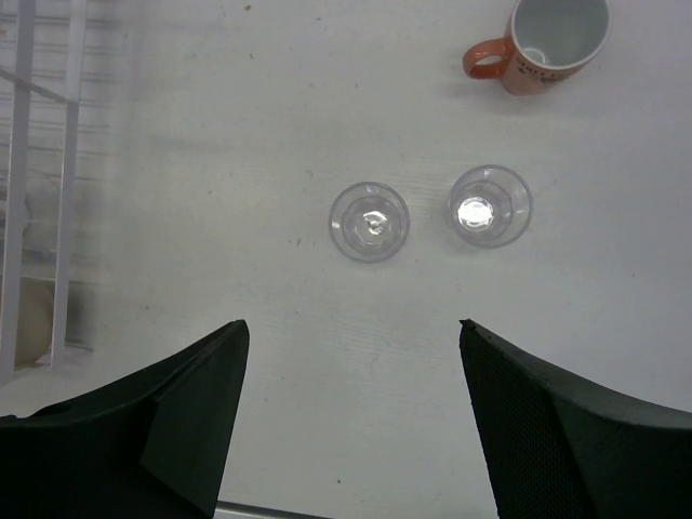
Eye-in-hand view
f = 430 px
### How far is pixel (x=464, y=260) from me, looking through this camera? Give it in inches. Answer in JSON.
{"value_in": 15.3}

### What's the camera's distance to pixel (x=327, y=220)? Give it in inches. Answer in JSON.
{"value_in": 15.8}

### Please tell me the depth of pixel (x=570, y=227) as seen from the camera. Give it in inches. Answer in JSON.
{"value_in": 14.9}

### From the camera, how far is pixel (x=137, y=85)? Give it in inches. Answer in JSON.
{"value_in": 16.4}

